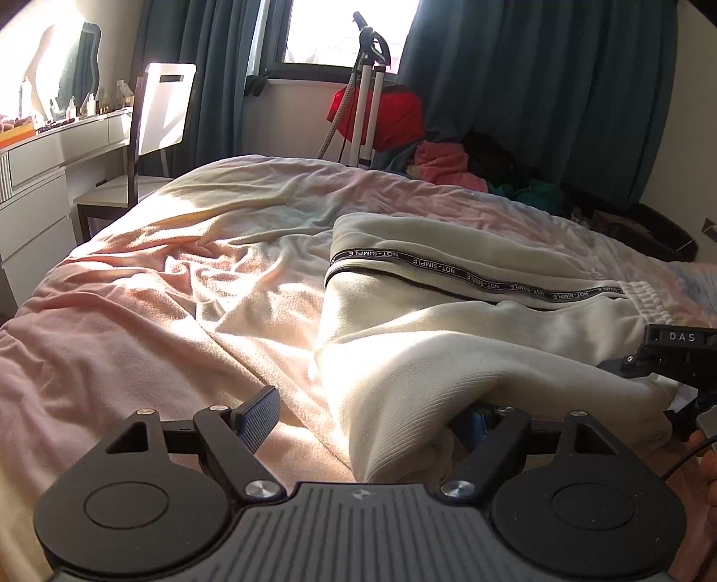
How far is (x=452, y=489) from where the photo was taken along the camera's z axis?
60 mm

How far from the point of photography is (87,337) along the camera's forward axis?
0.631 ft

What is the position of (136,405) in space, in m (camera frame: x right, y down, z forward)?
(-0.138, 0.059, 0.168)

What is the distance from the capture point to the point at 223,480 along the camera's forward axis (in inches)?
2.59

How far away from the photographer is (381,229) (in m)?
0.317

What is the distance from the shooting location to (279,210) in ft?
1.429

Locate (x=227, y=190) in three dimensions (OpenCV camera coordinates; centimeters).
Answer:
(-19.9, -18.2, 45.4)

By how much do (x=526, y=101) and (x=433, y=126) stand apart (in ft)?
1.836

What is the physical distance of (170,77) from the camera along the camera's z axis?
85.6 centimetres

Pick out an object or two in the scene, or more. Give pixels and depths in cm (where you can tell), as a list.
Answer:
- pink blanket (134,290): 24.4 cm
- cream trousers (448,322)
- bed (250,188): 46.1 cm

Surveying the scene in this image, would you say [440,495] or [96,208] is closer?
[440,495]

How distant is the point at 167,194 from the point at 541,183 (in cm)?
135.0

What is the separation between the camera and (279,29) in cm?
130.7

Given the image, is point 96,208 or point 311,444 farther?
point 96,208

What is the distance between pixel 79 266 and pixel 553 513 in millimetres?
419

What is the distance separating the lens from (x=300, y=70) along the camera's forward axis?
1.403 m

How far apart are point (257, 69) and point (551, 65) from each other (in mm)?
1567

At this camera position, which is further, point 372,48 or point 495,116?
point 495,116
